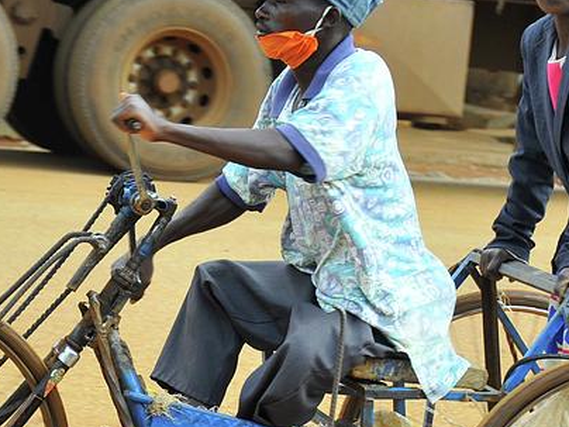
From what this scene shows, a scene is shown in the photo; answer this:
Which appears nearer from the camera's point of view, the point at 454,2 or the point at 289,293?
the point at 289,293

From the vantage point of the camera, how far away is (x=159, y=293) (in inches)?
268

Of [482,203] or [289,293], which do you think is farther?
[482,203]

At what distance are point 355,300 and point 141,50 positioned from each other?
766cm

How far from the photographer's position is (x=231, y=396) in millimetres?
5437

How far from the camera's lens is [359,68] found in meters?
3.19

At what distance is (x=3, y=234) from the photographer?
7777 millimetres

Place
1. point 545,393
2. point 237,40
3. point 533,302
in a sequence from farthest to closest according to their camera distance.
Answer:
point 237,40 > point 533,302 > point 545,393

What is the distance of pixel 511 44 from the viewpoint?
12.3 m

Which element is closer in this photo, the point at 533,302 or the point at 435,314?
the point at 435,314

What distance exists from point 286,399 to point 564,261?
2.06 feet

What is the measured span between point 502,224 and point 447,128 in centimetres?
1185

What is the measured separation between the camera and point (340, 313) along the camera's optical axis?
3175 mm

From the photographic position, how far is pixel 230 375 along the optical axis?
10.8ft

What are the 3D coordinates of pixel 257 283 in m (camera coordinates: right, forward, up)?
(-0.06, 3.27, -0.14)

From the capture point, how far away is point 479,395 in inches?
131

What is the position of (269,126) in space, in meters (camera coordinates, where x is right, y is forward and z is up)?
(-0.03, 3.36, 0.18)

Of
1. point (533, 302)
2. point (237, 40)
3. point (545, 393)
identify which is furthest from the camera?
point (237, 40)

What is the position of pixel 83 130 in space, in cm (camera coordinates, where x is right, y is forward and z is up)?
(-132, 1064, 55)

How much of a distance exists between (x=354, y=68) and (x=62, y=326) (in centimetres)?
315

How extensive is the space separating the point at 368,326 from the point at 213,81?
7.78 meters

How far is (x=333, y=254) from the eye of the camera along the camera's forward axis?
328 centimetres

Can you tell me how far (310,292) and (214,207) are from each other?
317 millimetres
